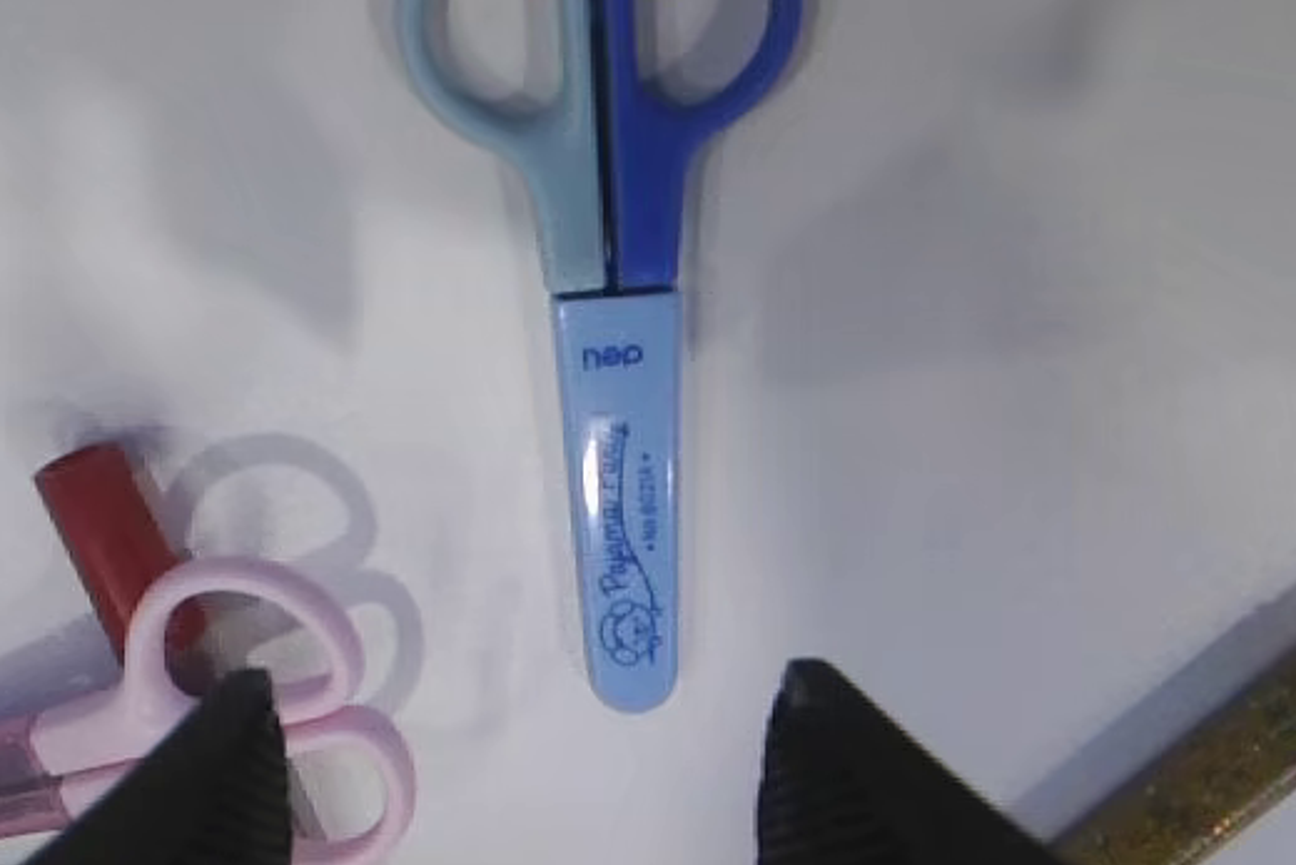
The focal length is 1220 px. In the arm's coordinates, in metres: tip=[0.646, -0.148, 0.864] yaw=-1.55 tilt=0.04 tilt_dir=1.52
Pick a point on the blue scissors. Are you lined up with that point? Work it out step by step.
Blue scissors: pixel (604, 155)
Going straight down, the gripper lands at: (526, 425)
Gap right in the picture ≈ 0.011 m
Gap up in the picture ≈ 0.041 m
Picture right, in the arm's axes = (cos(yaw), sin(yaw)) = (cos(-1.55), sin(-1.55)) = (0.021, -1.000)
Picture up, in the arm's axes = (-sin(yaw), cos(yaw)) = (1.000, 0.021)
Move = gap right × picture right + gap up × picture up = 0.011 × (0.021, -1.000) + 0.041 × (1.000, 0.021) = (0.041, -0.010) m
Target = tip + move = (0.646, -0.148) + (0.041, -0.010) = (0.687, -0.158) m
Length of the move = √(0.041² + (-0.010)²) = 0.042 m
Lined up (within 0.02 m)? 0.042 ≥ 0.02, so no
